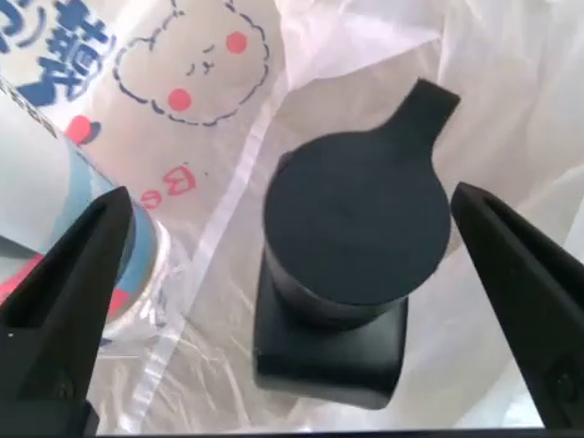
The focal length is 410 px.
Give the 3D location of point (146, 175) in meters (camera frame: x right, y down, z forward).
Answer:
(-0.078, -0.023, 0.215)

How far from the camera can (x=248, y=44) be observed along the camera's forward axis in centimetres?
23.4

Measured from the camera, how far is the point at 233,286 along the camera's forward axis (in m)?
0.202

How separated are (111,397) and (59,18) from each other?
0.166 meters

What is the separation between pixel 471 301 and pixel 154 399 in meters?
0.150

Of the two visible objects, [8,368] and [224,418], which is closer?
[8,368]

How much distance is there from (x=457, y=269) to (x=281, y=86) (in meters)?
0.136

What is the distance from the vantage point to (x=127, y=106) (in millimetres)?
215

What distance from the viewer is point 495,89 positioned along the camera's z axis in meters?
0.218

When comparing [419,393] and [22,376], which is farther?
[419,393]

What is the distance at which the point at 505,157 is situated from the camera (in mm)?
209

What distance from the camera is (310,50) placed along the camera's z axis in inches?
9.34

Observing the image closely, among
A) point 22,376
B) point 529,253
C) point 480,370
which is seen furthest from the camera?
point 480,370

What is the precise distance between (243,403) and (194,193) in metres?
0.108

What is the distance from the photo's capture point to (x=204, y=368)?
190 mm

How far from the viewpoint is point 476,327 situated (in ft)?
0.586

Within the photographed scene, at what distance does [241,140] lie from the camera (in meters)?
0.227

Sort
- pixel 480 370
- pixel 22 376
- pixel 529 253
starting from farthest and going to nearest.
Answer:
pixel 480 370 > pixel 529 253 > pixel 22 376

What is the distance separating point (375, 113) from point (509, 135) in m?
0.066

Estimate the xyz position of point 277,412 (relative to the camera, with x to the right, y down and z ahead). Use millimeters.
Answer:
(-7, 88, 184)

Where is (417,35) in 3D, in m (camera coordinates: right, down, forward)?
(0.069, -0.101, 0.231)
